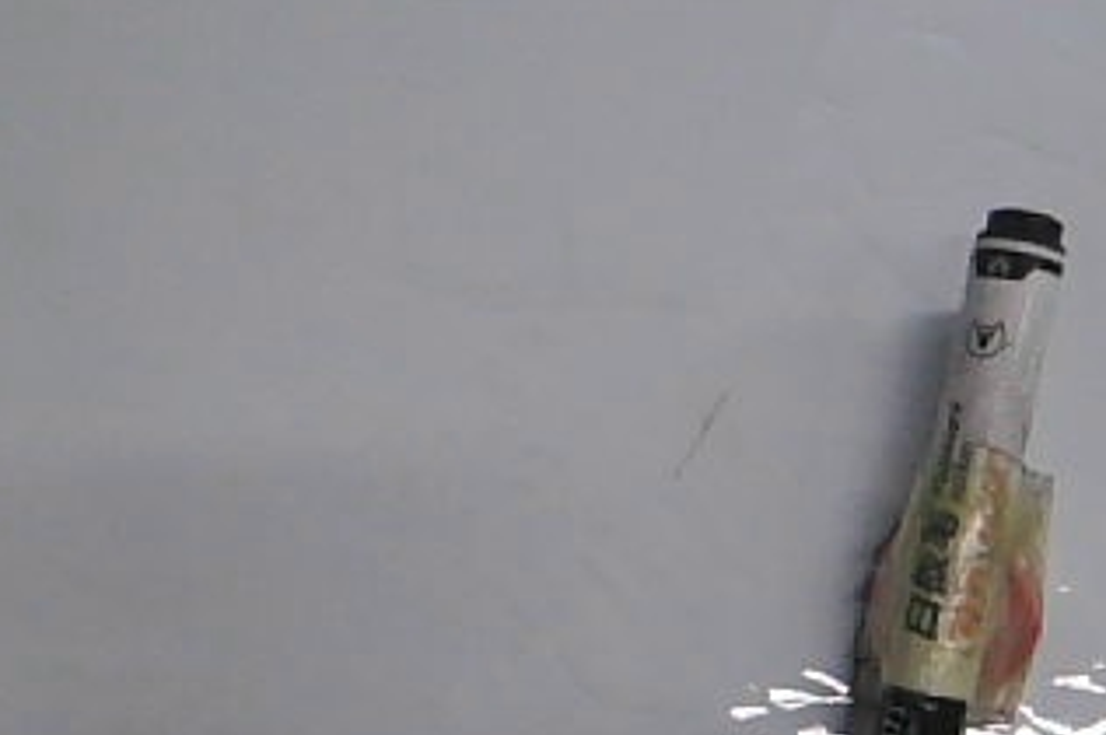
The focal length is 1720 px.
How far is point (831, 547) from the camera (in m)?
0.30
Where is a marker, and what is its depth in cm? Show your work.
Pixel: (943, 607)
Endpoints: (872, 606), (993, 639)
Size in the image = sqrt((993 - 872)**2 + (639 - 606)**2) = 125 px
Physical size ~ 2.1 cm
Distance = focal length * physical size / size in the image = 1720 * 2.1 / 125 = 28.9 cm
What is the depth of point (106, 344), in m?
0.29
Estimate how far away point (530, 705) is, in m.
0.29
